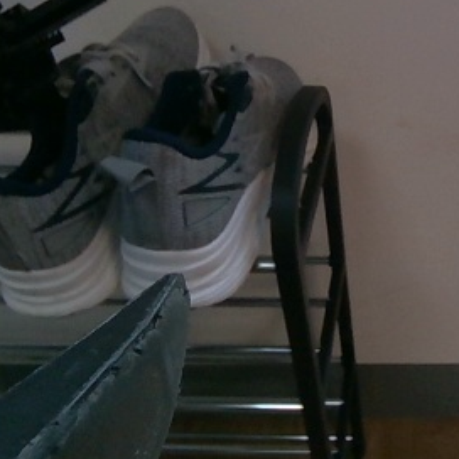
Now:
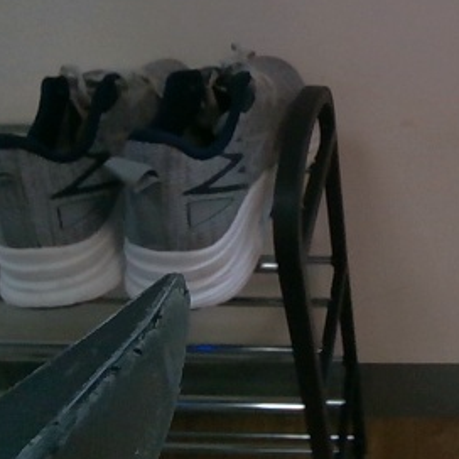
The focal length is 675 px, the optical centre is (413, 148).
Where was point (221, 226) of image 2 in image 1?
[218, 226]
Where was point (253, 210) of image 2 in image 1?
[250, 209]
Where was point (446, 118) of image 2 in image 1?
[443, 118]
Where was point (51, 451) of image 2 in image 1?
on the gripper
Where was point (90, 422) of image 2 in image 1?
on the gripper
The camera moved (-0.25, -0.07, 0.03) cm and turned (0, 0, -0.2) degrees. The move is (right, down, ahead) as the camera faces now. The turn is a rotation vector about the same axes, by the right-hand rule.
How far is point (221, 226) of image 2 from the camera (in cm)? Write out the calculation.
Match in image 1: (218, 226)
Lens distortion: small
Without the rotation = (218, 226) rotated by (0, 0, 0.2) degrees = (218, 225)
Parallax in x = 218 - 221 = -3 px, too small to triangulate
Estimated depth ≈ 44.6 cm
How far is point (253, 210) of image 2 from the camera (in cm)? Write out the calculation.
Match in image 1: (250, 209)
Lens distortion: small
Without the rotation = (250, 209) rotated by (0, 0, 0.2) degrees = (250, 208)
Parallax in x = 250 - 253 = -3 px, too small to triangulate
Estimated depth ≈ 46.6 cm
